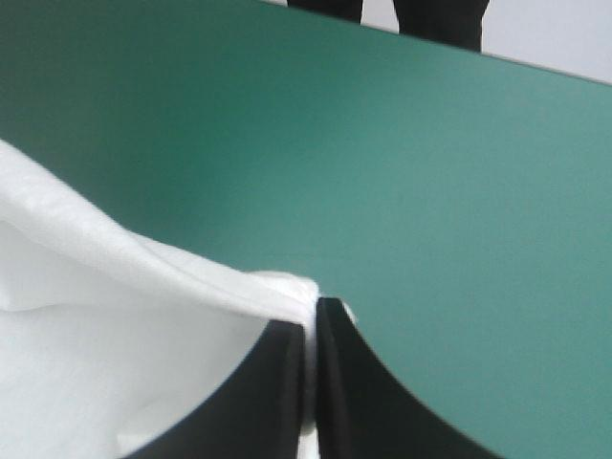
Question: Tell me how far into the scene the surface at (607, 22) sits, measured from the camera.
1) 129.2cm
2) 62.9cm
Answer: 1) 129.2cm

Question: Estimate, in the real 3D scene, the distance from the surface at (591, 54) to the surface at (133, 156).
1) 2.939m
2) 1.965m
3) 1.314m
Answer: 3) 1.314m

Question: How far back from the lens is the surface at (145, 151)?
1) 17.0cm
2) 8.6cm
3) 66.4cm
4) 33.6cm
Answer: 4) 33.6cm

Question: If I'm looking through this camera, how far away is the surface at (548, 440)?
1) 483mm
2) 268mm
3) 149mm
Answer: 2) 268mm

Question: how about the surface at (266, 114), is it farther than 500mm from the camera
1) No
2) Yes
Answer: 1) No

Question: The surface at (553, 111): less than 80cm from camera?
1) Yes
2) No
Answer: 1) Yes

